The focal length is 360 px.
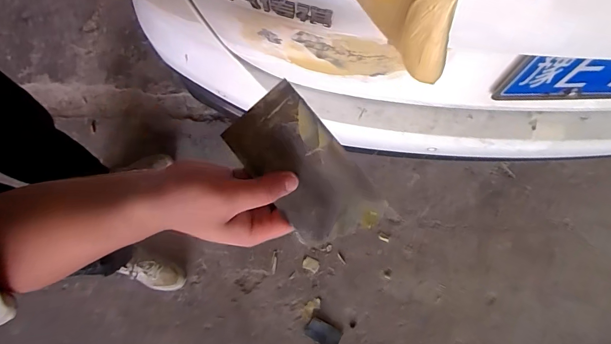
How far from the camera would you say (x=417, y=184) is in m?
1.441

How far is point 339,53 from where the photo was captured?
46.7 cm

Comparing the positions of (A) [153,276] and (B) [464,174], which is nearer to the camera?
(A) [153,276]

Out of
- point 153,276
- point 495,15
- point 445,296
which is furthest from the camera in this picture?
point 445,296

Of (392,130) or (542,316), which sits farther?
(542,316)

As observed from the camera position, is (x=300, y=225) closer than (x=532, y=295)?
Yes

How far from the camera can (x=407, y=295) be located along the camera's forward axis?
127.1cm

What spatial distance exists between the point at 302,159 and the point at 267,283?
1.045 metres

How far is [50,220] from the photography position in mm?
328

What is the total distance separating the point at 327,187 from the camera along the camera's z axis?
302 millimetres

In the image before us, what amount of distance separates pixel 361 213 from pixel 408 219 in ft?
3.735

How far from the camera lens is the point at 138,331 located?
1293mm

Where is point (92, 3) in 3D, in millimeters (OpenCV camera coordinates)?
(-846, -669, 1441)

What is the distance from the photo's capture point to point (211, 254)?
1267 millimetres

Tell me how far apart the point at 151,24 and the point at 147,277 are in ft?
2.739

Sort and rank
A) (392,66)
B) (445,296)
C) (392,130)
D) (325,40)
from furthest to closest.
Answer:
(445,296) > (392,130) > (392,66) > (325,40)

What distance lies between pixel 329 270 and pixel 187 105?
81.0 centimetres

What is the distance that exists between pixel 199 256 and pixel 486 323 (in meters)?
1.081

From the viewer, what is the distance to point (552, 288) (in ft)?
4.605

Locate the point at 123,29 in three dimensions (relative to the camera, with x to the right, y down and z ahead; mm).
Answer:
(-696, -544, 1388)

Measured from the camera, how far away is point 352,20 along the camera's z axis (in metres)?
0.384

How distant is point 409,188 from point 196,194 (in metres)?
1.264

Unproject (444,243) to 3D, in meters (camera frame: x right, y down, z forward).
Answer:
(0.498, 0.255, 1.307)
